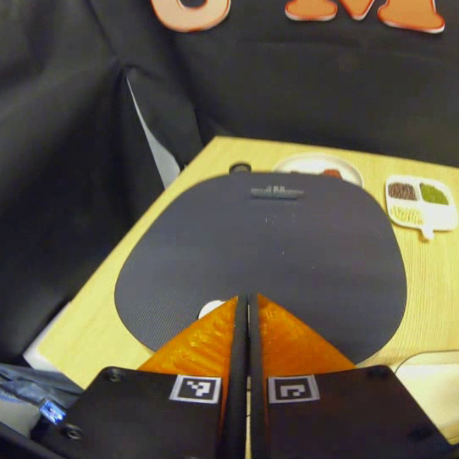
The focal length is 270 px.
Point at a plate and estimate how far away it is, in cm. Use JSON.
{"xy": [309, 163], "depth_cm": 63.4}
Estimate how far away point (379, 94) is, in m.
0.557
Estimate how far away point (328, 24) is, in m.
0.474
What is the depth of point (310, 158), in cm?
63.9
